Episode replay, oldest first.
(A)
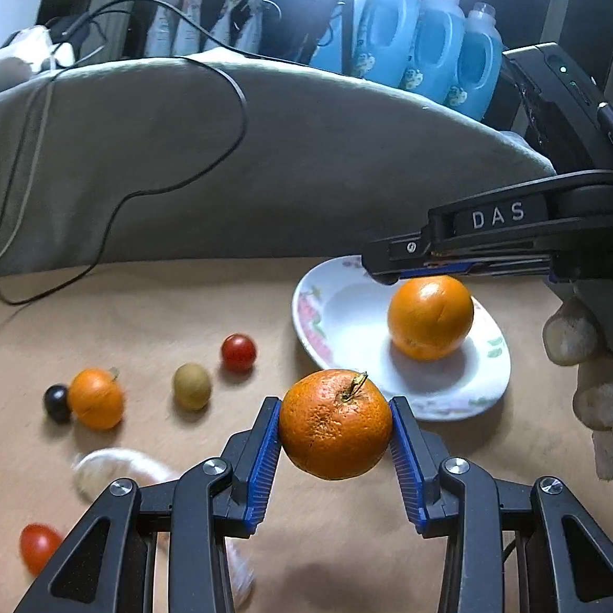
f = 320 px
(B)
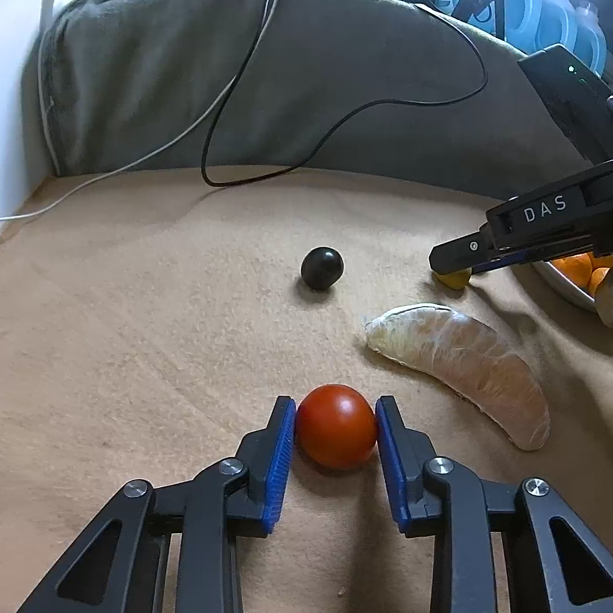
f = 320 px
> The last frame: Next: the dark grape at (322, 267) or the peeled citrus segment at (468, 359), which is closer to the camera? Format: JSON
{"value": "peeled citrus segment"}
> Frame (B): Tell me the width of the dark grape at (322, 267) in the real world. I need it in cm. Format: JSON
{"value_cm": 2.5}
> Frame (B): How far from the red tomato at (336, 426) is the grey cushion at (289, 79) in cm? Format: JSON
{"value_cm": 27.4}
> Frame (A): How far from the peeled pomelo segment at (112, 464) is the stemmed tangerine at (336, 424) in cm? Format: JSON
{"value_cm": 11.6}
